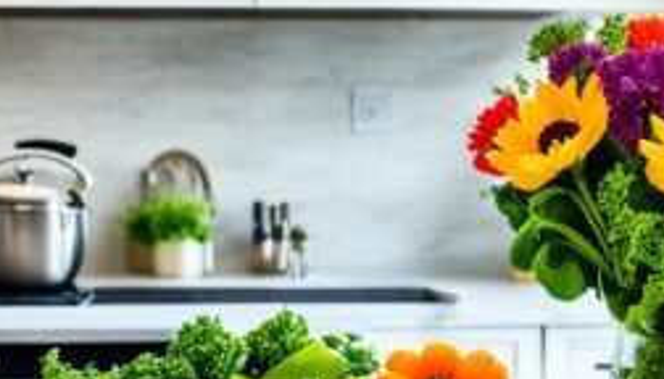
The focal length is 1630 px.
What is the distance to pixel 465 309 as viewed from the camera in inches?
146

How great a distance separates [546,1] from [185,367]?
280 centimetres

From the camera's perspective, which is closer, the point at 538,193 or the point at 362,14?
the point at 538,193

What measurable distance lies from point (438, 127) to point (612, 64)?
3.11 m

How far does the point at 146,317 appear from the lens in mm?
3626

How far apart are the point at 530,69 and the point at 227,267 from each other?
1001 mm

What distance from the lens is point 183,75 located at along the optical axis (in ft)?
14.7

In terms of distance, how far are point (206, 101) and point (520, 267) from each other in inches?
119

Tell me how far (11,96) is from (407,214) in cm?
113

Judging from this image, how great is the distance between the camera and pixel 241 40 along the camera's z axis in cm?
451

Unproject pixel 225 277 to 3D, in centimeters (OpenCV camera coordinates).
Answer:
(-29, 24, 439)

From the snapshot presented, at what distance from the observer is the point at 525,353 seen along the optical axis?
3.71m

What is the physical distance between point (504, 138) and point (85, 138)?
310 centimetres

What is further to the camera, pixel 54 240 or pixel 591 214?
pixel 54 240

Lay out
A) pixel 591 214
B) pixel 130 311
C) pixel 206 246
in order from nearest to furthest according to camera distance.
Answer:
1. pixel 591 214
2. pixel 130 311
3. pixel 206 246

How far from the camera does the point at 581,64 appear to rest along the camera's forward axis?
1463 mm

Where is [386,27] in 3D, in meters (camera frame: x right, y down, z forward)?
(0.15, -0.45, 4.54)

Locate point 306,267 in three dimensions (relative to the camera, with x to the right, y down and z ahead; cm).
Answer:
(-7, 21, 444)

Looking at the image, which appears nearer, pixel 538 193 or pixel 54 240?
pixel 538 193

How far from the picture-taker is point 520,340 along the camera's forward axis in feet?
12.2

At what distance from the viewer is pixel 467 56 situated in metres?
4.55

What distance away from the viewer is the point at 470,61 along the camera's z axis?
4.55 m

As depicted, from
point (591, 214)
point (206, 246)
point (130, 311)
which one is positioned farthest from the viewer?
point (206, 246)
